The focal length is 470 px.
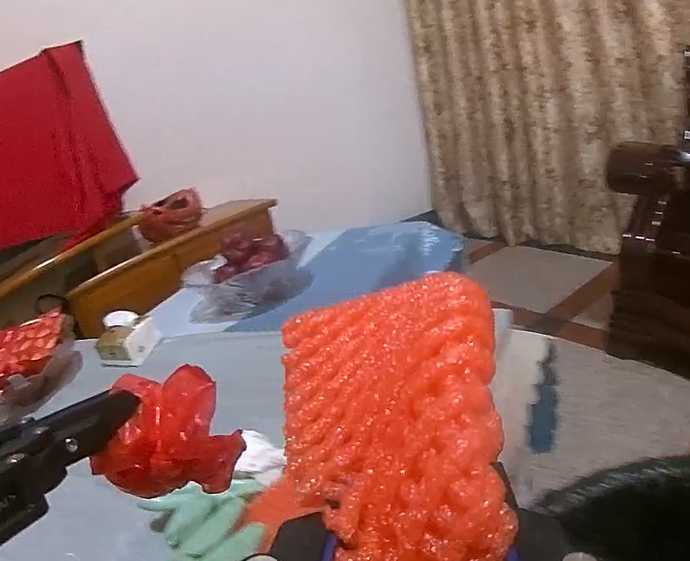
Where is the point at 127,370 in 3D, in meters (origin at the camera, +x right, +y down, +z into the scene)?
(-0.393, 0.143, 0.768)

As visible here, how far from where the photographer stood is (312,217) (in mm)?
2363

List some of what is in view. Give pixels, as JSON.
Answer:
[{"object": "orange foam fruit net", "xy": [403, 440]}]

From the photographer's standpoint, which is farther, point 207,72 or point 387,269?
point 207,72

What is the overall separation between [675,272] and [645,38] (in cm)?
116.5

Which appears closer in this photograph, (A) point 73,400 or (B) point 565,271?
(A) point 73,400

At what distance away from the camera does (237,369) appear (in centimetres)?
63.7

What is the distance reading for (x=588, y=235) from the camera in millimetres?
2067

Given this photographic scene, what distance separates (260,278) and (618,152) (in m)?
0.974

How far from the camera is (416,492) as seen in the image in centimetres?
9.2

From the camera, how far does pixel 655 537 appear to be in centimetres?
25.3

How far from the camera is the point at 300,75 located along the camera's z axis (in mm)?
2197

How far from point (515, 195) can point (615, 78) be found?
836 millimetres

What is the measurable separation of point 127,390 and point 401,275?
81.2 centimetres

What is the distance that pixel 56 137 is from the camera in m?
1.305

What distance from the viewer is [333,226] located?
2.440 metres

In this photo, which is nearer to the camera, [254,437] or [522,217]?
[254,437]

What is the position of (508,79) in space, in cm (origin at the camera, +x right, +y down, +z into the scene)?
(76.4, -103.5, 210.5)
